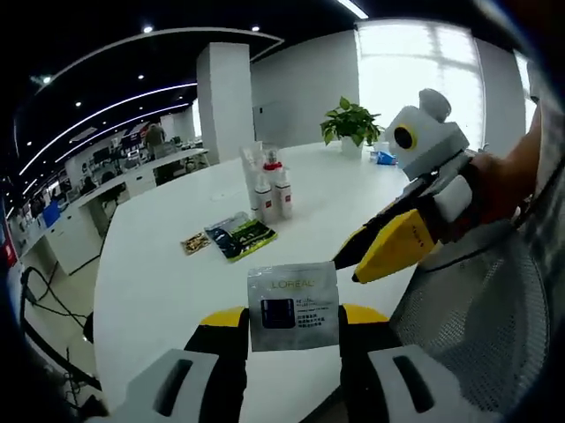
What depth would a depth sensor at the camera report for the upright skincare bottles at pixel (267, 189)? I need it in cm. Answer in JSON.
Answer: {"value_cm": 38.6}
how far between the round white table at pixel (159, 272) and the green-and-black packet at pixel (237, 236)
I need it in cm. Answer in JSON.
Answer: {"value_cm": 18.9}
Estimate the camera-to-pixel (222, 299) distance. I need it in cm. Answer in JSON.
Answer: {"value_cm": 25.5}
